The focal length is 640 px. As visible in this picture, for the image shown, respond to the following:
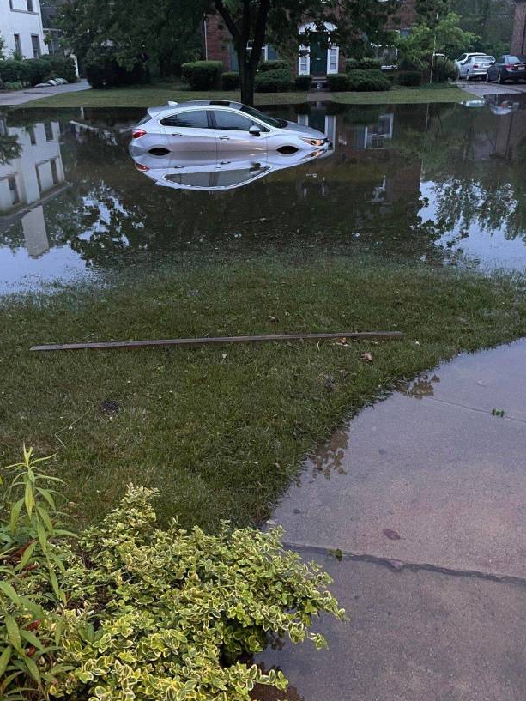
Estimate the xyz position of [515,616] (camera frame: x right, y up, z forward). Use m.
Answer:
(1.22, -1.29, 3.11)

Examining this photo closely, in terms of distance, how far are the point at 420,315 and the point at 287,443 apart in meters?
2.79

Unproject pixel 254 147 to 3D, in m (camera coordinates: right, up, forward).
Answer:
(-0.21, 4.91, 15.65)

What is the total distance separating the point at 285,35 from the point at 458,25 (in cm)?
3974

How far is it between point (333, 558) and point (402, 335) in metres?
3.12

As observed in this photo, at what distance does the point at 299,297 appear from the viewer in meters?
7.04

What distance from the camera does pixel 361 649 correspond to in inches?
116

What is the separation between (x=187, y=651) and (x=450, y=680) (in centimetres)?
120

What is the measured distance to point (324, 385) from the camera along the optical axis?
5237mm

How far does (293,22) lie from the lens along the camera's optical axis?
23946mm

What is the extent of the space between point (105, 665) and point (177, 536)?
1.00m

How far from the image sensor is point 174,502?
382 centimetres

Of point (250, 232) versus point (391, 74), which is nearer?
point (250, 232)

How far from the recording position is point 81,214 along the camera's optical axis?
35.6 ft

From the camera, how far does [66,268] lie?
327 inches

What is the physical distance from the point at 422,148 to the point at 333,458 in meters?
15.0

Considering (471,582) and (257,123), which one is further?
(257,123)

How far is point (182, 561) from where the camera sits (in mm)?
2818

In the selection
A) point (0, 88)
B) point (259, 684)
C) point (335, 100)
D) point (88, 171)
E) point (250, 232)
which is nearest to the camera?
point (259, 684)

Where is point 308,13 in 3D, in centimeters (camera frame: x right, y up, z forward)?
(158, 1176, 2273)

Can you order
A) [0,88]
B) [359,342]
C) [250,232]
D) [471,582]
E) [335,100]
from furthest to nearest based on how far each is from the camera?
[0,88]
[335,100]
[250,232]
[359,342]
[471,582]

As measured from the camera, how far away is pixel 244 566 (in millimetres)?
2841

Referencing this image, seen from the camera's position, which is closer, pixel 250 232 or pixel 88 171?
pixel 250 232
